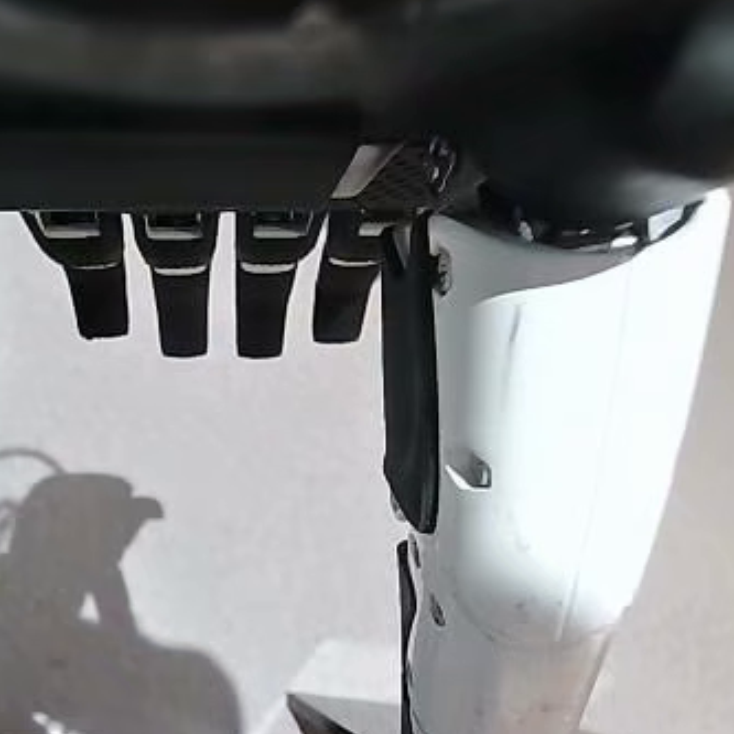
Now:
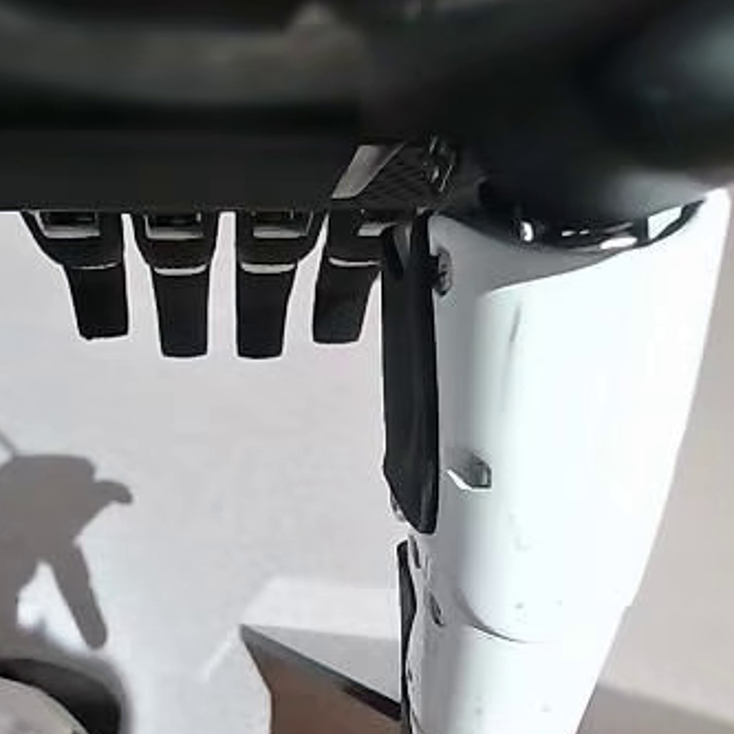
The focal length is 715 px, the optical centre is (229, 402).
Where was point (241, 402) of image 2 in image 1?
[289, 449]
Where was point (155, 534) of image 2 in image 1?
[197, 592]
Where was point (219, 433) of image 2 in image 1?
[266, 482]
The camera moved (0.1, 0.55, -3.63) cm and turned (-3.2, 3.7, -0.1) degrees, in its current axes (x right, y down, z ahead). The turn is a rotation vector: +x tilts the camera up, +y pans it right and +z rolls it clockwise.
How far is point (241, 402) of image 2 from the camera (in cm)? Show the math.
Match in image 1: (289, 449)
Lens distortion: small
Corrected for the turn = (289, 449) rotated by (3.2, -3.7, 0.1) degrees = (243, 409)
Parallax in y = 409 - 402 = 7 px, too small to triangulate
Depth by eye ≈ 59.7 cm
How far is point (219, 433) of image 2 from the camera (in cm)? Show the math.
Match in image 1: (266, 482)
Lens distortion: small
Corrected for the turn = (266, 482) rotated by (3.2, -3.7, 0.1) degrees = (220, 442)
Parallax in y = 442 - 433 = 9 px, too small to triangulate
Depth by eye ≈ 58.9 cm
